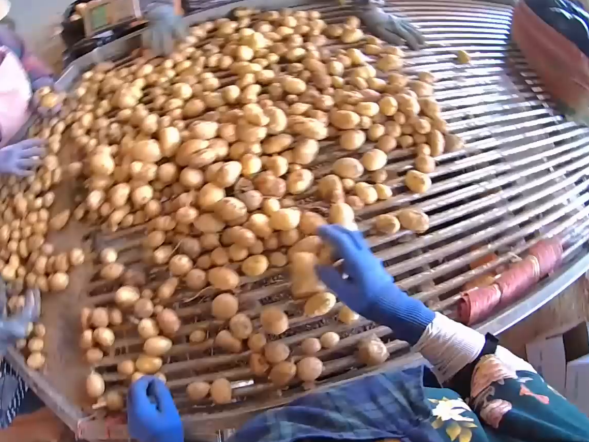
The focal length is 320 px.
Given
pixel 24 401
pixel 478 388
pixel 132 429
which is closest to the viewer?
pixel 478 388

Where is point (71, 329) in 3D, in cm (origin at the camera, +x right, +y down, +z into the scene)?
(-44.2, 22.1, 49.6)

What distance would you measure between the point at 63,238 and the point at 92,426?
1.316 ft

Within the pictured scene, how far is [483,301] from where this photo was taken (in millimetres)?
454

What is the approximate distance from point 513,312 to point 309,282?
36.8 cm

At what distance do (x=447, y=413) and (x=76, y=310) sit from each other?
637mm

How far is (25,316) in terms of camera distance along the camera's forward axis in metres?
0.374

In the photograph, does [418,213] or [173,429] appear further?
[418,213]

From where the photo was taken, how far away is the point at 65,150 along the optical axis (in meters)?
0.625

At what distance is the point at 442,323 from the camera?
0.347 m

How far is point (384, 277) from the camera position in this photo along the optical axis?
1.312 ft

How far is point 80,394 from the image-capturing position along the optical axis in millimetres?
445

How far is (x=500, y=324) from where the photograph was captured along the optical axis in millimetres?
440

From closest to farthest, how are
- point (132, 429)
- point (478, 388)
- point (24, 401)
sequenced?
point (478, 388) < point (132, 429) < point (24, 401)

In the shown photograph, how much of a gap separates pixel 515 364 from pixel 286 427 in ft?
0.894

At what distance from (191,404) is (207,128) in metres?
0.490

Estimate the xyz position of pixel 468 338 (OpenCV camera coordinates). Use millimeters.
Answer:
(217, 138, 327)

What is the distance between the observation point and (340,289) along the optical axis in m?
0.407

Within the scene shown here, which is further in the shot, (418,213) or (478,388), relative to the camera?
(418,213)

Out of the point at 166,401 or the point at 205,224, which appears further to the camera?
the point at 205,224

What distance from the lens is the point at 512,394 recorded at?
0.192m

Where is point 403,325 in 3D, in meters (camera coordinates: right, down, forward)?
(0.138, 0.127, 0.363)

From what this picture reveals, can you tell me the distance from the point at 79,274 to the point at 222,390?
36.4 cm
